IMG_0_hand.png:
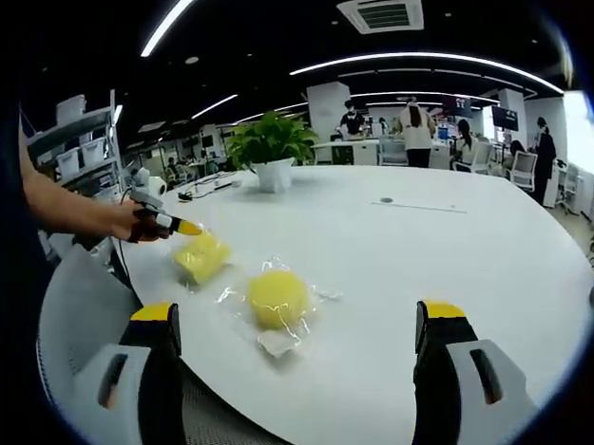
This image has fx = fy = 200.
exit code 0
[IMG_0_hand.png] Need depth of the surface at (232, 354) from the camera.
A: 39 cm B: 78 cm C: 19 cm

C

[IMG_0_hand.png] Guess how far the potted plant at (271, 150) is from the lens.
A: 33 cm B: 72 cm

B

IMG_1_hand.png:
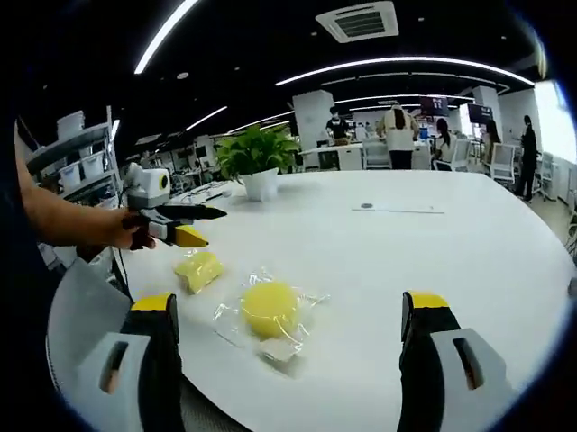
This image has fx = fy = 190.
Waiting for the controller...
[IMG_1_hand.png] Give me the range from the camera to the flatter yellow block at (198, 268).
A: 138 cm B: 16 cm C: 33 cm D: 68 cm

C

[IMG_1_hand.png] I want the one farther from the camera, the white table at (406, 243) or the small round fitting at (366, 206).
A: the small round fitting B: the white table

A

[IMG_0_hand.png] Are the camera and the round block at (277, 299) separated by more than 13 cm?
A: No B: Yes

B

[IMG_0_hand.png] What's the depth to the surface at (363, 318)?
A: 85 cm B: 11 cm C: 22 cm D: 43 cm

C

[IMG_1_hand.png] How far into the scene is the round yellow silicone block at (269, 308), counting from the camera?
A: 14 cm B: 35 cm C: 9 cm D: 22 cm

D

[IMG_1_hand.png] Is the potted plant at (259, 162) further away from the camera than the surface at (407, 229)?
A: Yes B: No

A

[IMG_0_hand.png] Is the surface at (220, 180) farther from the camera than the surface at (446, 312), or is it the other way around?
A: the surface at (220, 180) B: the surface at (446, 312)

A

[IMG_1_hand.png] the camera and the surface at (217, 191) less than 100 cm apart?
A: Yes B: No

B

